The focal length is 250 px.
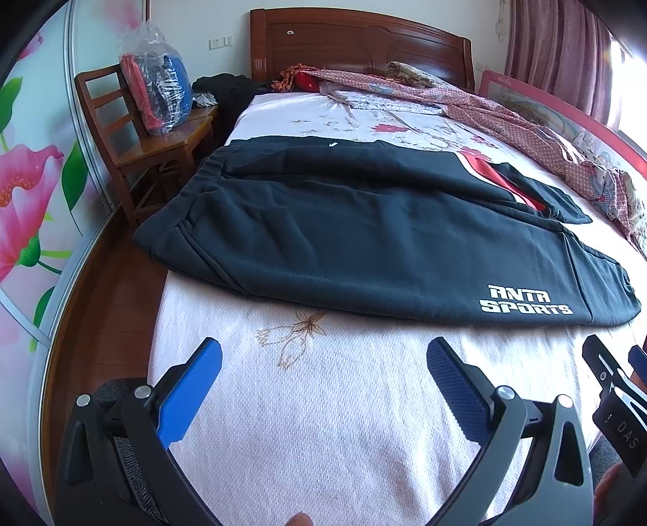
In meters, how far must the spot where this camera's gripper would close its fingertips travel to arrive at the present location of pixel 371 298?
0.063

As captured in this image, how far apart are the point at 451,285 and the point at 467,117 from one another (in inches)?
38.71

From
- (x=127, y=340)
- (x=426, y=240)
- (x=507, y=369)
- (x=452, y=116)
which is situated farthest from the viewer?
(x=452, y=116)

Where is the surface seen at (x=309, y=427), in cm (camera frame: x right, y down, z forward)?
(-0.8, 9.6, 13.4)

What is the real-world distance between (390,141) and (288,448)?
0.543 metres

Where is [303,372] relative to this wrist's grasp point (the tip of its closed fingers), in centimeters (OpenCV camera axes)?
(-1.3, 3.3, 2.9)

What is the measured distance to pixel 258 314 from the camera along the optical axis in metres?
0.189

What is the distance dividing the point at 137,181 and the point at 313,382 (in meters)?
1.529

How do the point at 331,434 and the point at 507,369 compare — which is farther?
the point at 507,369

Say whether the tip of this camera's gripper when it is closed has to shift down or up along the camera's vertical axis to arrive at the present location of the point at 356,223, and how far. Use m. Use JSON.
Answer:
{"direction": "up", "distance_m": 0.084}

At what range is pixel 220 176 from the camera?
28.6 cm

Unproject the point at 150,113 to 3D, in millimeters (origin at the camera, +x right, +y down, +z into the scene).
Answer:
(-718, -660, 693)

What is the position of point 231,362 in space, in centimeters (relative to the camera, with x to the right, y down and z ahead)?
(-6.5, 6.3, 16.1)

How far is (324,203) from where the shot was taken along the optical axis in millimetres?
266

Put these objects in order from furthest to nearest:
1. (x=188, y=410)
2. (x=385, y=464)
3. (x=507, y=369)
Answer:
(x=507, y=369) → (x=385, y=464) → (x=188, y=410)

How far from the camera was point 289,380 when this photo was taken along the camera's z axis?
0.155 metres

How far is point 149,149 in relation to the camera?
2.107 ft

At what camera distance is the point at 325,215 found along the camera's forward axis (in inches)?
9.92

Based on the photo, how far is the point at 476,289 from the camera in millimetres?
191

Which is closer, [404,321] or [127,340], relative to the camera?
[404,321]

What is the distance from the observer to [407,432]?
13.0 cm

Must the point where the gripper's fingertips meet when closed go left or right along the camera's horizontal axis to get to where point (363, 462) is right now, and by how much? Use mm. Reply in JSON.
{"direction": "right", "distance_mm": 25}

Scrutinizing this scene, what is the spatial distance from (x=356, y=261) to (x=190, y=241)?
0.157 metres

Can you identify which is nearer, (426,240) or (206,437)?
(206,437)

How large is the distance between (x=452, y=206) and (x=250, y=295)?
0.835 ft

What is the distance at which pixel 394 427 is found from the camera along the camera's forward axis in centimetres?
13.4

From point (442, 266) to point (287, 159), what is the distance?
223mm
